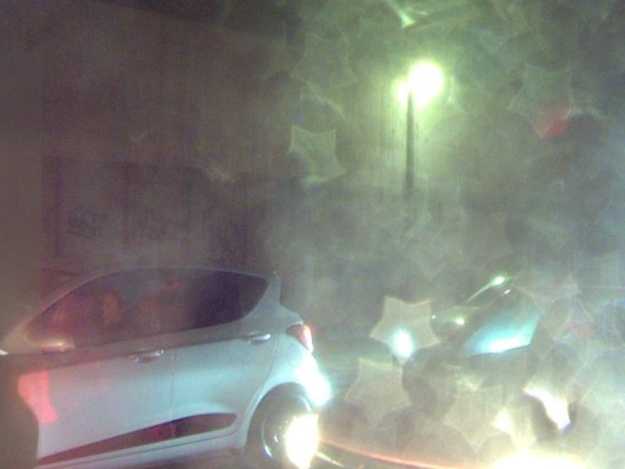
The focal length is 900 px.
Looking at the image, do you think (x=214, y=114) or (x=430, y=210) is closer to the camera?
(x=214, y=114)

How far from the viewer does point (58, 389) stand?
5.20 metres

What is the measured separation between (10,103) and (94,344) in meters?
6.94

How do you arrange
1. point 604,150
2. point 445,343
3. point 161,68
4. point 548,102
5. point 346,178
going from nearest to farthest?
point 445,343
point 161,68
point 346,178
point 548,102
point 604,150

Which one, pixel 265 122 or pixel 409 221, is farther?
pixel 409 221

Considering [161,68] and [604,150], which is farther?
[604,150]

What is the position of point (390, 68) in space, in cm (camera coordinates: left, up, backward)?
(-140, 288, -1632)

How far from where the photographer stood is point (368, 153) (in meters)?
16.0

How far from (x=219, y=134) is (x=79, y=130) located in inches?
92.4

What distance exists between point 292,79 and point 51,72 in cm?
427

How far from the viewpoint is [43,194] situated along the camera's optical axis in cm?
1180

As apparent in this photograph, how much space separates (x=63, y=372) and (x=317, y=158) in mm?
10224

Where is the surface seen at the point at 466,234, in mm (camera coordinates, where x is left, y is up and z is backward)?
(-3062, -4, -17920)

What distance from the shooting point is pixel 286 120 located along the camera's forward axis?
14663mm

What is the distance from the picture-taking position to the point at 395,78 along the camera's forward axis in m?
16.5

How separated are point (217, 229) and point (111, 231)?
6.04 ft

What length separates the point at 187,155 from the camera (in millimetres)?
13336

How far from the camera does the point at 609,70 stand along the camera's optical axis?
1899 centimetres

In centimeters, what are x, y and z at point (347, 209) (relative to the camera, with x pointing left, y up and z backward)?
(-61, 43, -1561)

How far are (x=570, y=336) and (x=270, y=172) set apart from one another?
9.30m

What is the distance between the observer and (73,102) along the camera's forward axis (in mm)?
12088

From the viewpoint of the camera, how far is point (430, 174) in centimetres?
1715

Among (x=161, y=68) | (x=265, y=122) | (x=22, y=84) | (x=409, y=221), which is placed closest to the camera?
(x=22, y=84)
